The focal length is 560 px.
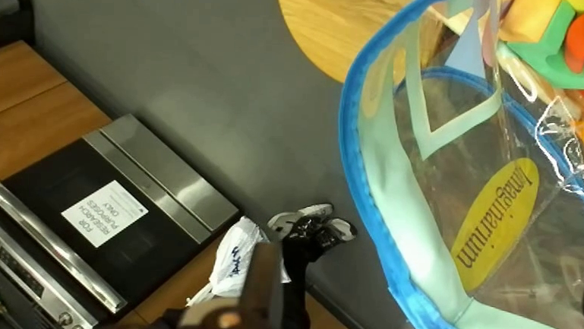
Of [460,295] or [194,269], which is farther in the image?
[194,269]

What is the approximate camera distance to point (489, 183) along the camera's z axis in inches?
19.16

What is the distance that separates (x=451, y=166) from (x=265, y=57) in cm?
180.7

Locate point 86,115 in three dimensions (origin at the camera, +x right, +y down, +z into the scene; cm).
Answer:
(-103.3, -24.0, 292.8)

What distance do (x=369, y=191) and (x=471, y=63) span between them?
0.361 feet

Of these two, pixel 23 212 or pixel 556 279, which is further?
pixel 23 212

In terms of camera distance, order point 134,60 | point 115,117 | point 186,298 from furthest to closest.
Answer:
point 115,117, point 134,60, point 186,298

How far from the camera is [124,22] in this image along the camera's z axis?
101.84 inches

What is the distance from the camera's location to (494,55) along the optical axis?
0.384m

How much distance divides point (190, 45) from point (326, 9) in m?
1.489

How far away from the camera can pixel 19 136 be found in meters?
2.719

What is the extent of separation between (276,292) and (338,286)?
8.438 ft

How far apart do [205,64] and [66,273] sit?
3.355 feet

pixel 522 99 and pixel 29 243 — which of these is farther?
pixel 29 243

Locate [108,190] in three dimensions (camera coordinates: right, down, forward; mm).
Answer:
(-833, 122, 2609)

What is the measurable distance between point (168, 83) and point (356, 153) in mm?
2405

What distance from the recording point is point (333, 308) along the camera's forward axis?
2725 mm

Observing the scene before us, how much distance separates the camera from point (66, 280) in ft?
7.424

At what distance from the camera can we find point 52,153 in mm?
2711

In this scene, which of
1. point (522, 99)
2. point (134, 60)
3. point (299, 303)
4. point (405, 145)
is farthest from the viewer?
point (134, 60)

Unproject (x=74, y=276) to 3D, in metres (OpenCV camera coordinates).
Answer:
(-0.867, 0.451, 2.281)

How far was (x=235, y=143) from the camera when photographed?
2.550 m

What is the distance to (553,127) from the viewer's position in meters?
0.462
